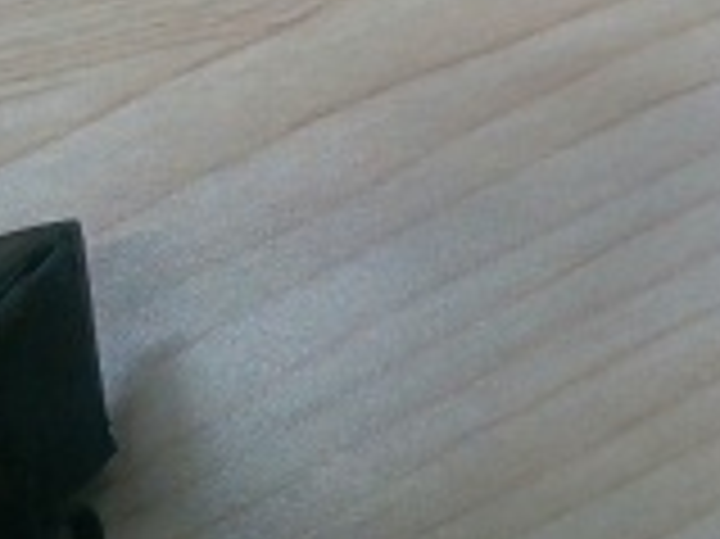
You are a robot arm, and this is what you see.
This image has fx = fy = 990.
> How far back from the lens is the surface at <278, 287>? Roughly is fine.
approx. 0.13 meters
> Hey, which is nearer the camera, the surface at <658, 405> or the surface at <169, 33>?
the surface at <658, 405>
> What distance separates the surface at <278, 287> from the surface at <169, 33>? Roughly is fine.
approx. 0.04 meters
